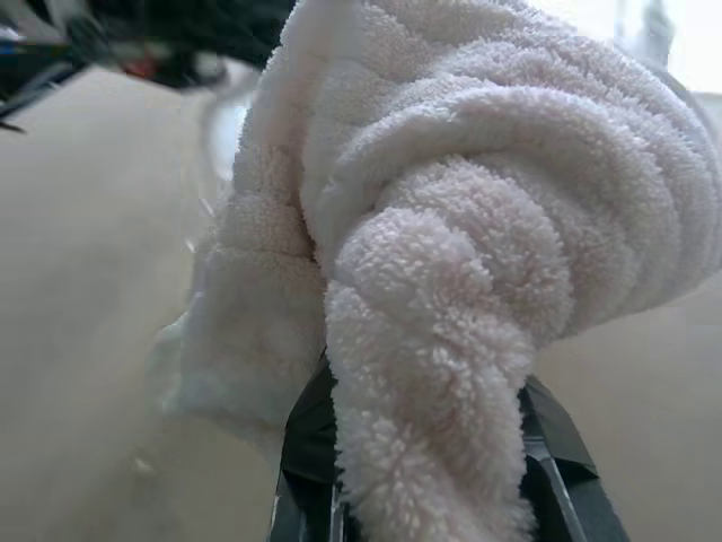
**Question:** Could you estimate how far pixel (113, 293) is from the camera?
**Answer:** 10 in

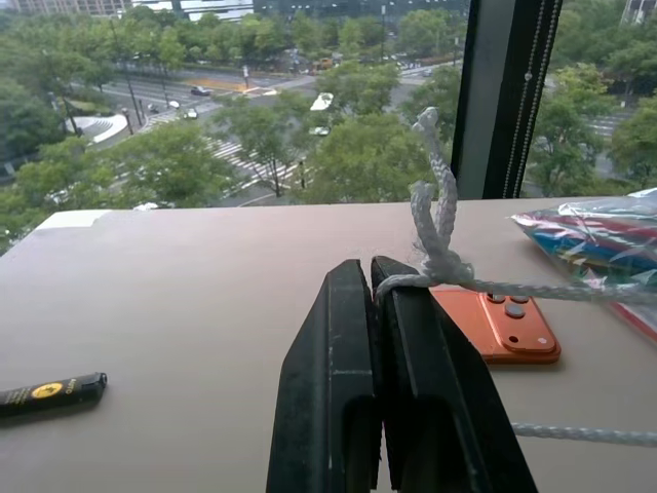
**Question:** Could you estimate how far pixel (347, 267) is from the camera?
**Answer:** 3 in

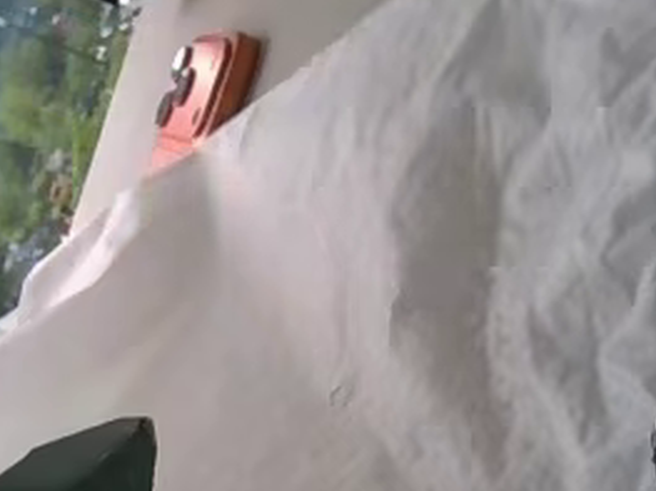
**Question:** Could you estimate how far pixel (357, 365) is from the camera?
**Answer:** 7 in

